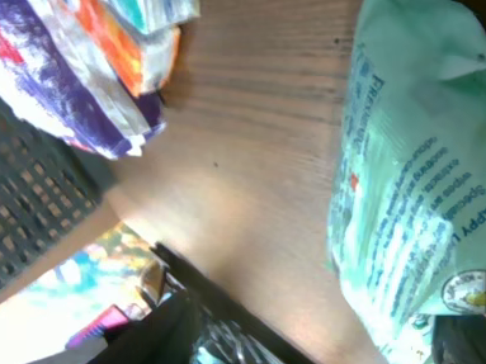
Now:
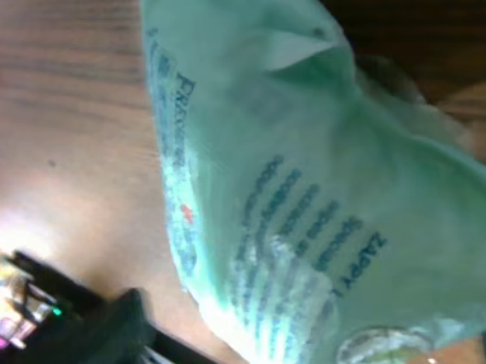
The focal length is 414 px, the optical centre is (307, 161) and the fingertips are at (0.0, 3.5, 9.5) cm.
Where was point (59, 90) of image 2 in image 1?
[242, 103]
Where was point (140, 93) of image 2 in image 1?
[314, 105]
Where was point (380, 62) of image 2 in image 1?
out of view
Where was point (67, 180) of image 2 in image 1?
[226, 180]
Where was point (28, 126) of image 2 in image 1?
[205, 132]
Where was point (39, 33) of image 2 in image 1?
[239, 58]
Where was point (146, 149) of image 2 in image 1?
[306, 154]
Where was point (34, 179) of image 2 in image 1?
[197, 178]
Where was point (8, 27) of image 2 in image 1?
[213, 53]
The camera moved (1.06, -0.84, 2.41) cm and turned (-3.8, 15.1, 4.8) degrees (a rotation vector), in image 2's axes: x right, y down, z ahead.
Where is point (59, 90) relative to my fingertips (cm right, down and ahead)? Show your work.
Same point in image 1: (242, 103)
Lens distortion: small
Corrected for the turn = (242, 103) rotated by (3.8, -15.1, -4.8) degrees = (114, 80)
Disparity in x = 114 − 59 = 55 px
Pixels from centre = 114 − 307 = -193 px
Depth = (focal length × move right − pixels from centre × move ahead) ÷ disparity = (414 × 1.06 − (-193) × 2.41) ÷ 55 = (438.84 − (-465.13)) ÷ 55 = 903.97 ÷ 55 = 16.4 cm
Right of the camera ≈ -10.0 cm
Down from the camera ≈ -2.8 cm
Offset = (right, down, depth) − fingertips = (-10.0, -2.8, 16.4) − (0.0, 3.5, 9.5) = (-10.0, -6.3, 6.9) cm
Between the fingers? no
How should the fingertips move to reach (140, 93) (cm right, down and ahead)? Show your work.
Same point in image 1: (314, 105)
Lens distortion: small
Corrected for the turn = (314, 105) rotated by (3.8, -15.1, -4.8) degrees = (196, 79)
Disparity in x = 196 − 140 = 56 px
Pixels from centre = 196 − 307 = -111 px
Depth = (focal length × move right − pixels from centre × move ahead) ÷ disparity = (414 × 1.06 − (-111) × 2.41) ÷ 56 = (438.84 − (-267.51)) ÷ 56 = 706.35 ÷ 56 = 12.6 cm
Right of the camera = (x − centre x) × depth ÷ focal length = (140 − 307) × 12.6 ÷ 414 = -5.1 cm
Down from the camera = (y − centre y) × depth ÷ focal length = (93 − 161) × 12.6 ÷ 414 = -2.1 cm
Offset = (right, down, depth) − fingertips = (-5.1, -2.1, 12.6) − (0.0, 3.5, 9.5) = (-5.1, -5.6, 3.1) cm
Between the fingers? no
